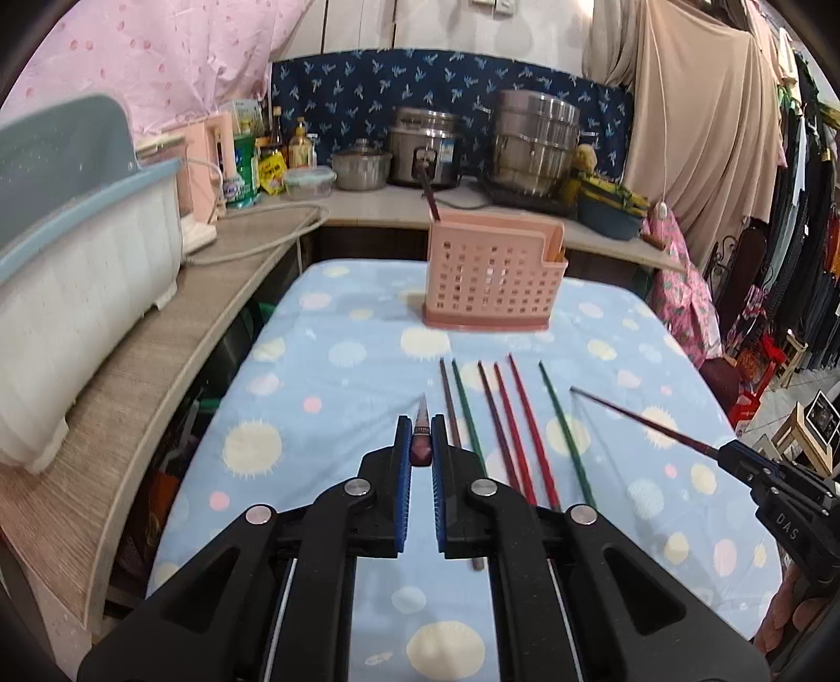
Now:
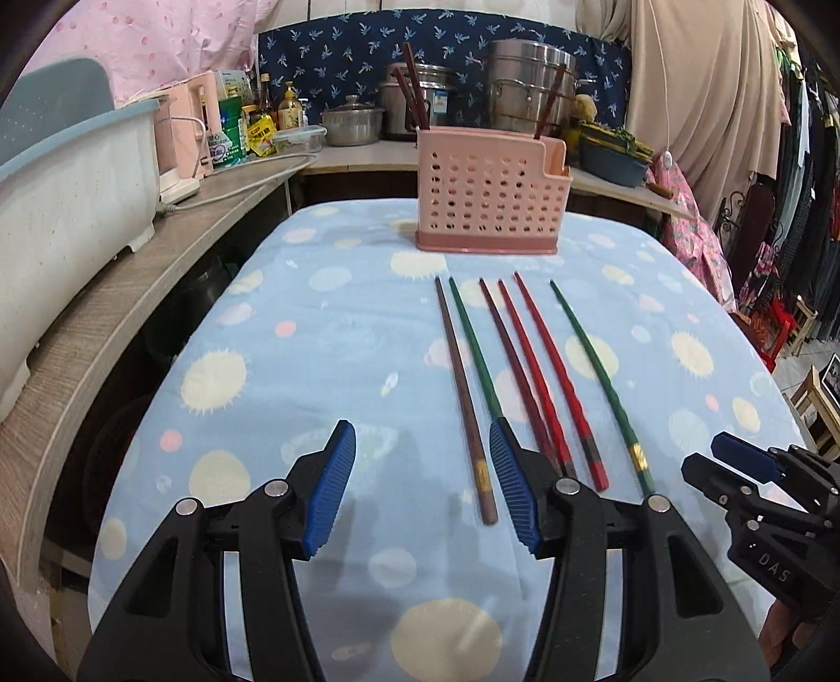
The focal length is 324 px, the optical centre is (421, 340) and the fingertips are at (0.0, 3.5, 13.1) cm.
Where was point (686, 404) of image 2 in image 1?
[646, 474]
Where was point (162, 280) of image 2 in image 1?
[197, 354]
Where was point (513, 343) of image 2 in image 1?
[502, 425]
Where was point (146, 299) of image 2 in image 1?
[186, 373]
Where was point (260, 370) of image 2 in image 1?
[292, 442]
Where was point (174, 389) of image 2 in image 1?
[215, 453]
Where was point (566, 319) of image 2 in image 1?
[549, 401]
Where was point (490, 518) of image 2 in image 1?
[478, 566]
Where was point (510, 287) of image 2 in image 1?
[504, 370]
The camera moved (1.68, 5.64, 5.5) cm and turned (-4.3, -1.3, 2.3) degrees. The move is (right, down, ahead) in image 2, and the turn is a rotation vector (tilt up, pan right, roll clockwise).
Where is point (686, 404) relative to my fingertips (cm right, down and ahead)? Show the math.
Same point in image 1: (646, 474)
Lens distortion: too large to triangulate
Depth ≈ 20.7 cm
Right of the camera ≈ 23.2 cm
Down from the camera ≈ 5.6 cm
Offset = (right, down, depth) − fingertips = (23.2, 5.6, 20.7) − (0.0, 3.5, 13.1) = (23.2, 2.1, 7.6) cm
Between the fingers? no
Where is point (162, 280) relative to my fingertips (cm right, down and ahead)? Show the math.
Same point in image 1: (197, 354)
Lens distortion: too large to triangulate
Depth ≈ 22.1 cm
Right of the camera ≈ -23.6 cm
Down from the camera ≈ -5.4 cm
Offset = (right, down, depth) − fingertips = (-23.6, -5.4, 22.1) − (0.0, 3.5, 13.1) = (-23.6, -8.9, 9.0) cm
Between the fingers? no
